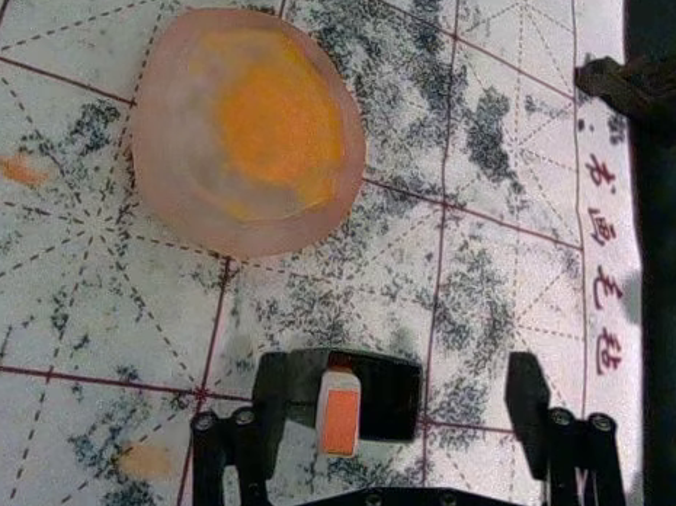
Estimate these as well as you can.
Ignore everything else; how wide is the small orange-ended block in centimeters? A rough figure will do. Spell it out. one centimetre
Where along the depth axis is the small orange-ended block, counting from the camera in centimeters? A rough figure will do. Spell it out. sixteen centimetres
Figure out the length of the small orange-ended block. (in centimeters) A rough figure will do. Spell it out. two centimetres
